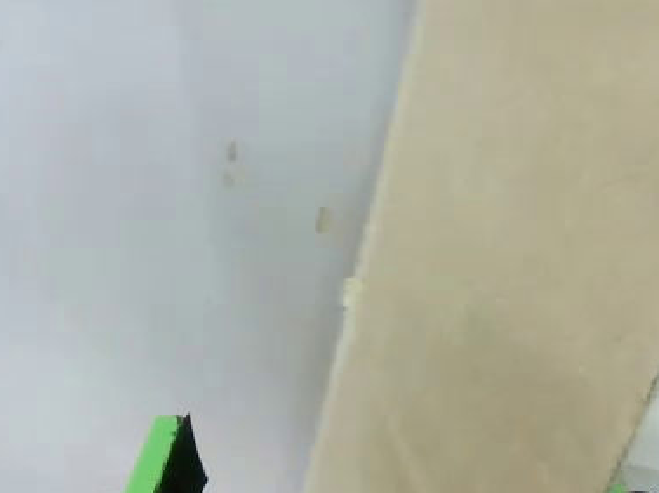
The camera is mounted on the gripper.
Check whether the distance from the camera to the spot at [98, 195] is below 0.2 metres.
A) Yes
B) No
B

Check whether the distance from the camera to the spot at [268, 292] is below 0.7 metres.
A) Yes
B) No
A

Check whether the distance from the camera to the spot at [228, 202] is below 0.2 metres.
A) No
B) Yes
A

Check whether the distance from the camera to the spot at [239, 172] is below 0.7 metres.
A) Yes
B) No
A

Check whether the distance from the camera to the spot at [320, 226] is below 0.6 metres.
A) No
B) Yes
B

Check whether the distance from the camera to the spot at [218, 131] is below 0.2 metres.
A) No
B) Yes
A

